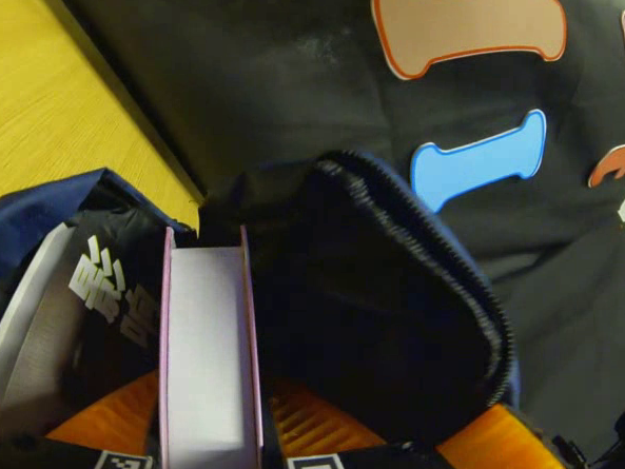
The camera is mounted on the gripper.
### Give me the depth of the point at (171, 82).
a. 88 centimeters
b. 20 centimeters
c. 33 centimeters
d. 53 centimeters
c

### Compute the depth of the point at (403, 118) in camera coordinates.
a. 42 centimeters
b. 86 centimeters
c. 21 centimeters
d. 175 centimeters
a

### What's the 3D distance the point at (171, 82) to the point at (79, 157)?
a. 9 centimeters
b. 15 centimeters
b

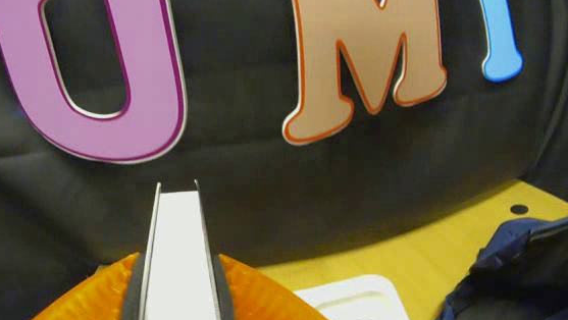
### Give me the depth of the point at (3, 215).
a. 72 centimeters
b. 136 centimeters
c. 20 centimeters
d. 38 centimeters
d

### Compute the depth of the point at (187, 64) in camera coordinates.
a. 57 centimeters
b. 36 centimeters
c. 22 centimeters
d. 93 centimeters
b

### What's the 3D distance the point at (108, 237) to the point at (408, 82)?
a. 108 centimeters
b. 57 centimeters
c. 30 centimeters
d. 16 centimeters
b

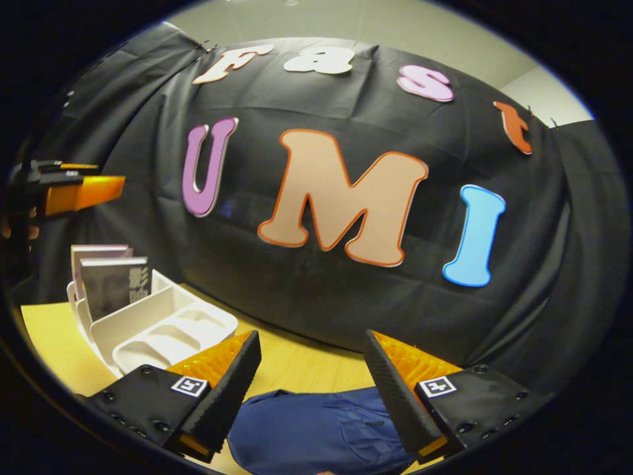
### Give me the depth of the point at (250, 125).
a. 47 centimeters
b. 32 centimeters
a

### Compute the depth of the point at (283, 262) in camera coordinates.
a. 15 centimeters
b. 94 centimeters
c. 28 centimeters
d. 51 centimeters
d

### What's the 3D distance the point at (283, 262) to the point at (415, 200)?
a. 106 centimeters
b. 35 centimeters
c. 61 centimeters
b

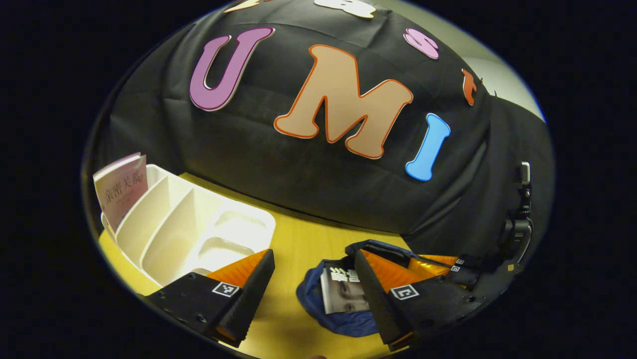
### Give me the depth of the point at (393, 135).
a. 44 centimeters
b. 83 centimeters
a

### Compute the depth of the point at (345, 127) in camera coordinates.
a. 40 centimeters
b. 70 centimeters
a

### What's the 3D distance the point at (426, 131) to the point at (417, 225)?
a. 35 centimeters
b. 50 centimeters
b

